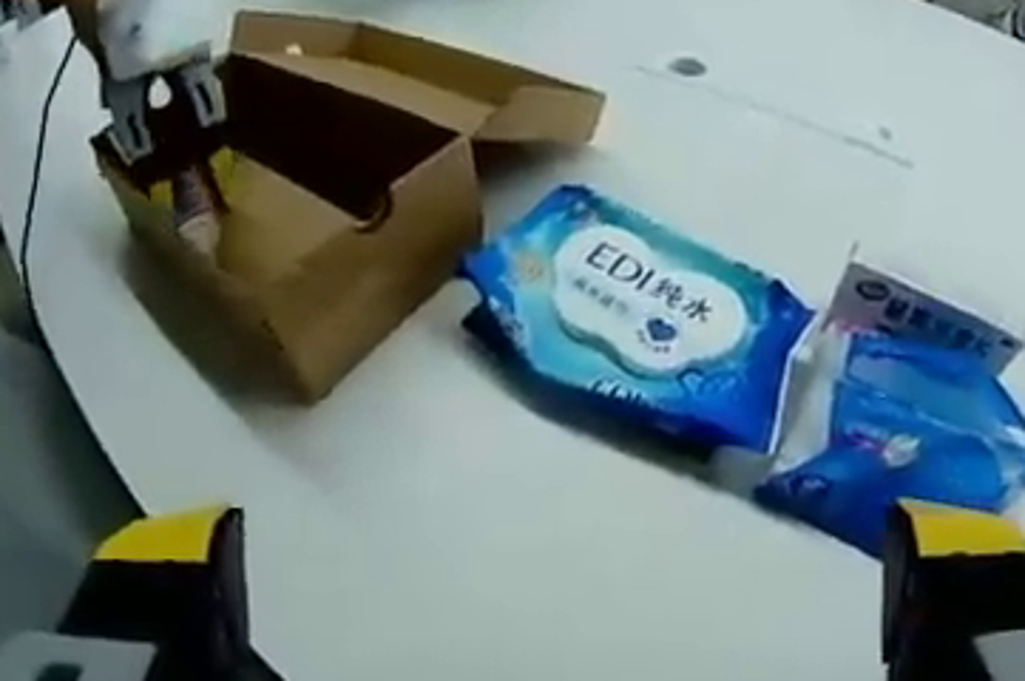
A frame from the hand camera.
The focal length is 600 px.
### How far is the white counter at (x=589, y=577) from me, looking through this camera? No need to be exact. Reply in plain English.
The camera is 0.24 m from the white counter.

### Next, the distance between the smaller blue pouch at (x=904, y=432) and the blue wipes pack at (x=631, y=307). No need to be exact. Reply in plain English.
It comes to 0.15 m.

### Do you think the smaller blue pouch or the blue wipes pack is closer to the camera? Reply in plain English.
The smaller blue pouch is in front.

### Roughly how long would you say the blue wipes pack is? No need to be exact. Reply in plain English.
Best guess, 0.18 m.

